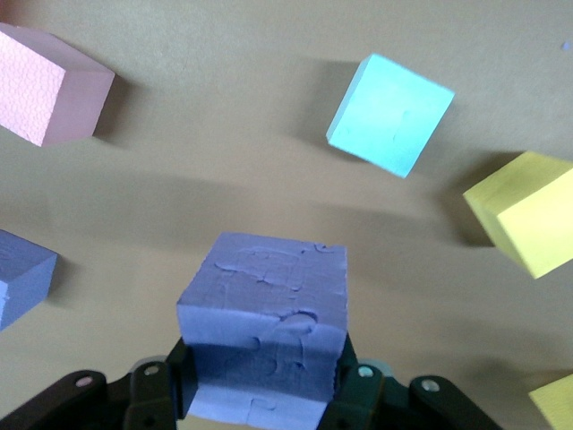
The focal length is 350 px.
Find the distance between the point at column 53, row 325 and the camera. Tell me briefly. That's 37.5 cm.
Find the distance between the point at column 213, row 62 and the camera. Tell me briefly. That's 27.3 cm.
Find the distance between the purple block seen at column 264, row 313 and the camera. Tell me briefly. That's 11.9 cm.
Find the distance between the point at column 307, row 258 and the camera. Tell me briefly. That's 15.4 cm.
Find the distance between the point at column 235, row 243 and the camera. Tell me briefly. That's 16.2 cm.
Find the distance between the point at column 479, row 297 and the camera. Tell me briefly. That's 33.1 cm.
The purple block seen at column 264, row 313 and the point at column 307, row 258: distance? Tell me briefly. Looks like 4.2 cm.
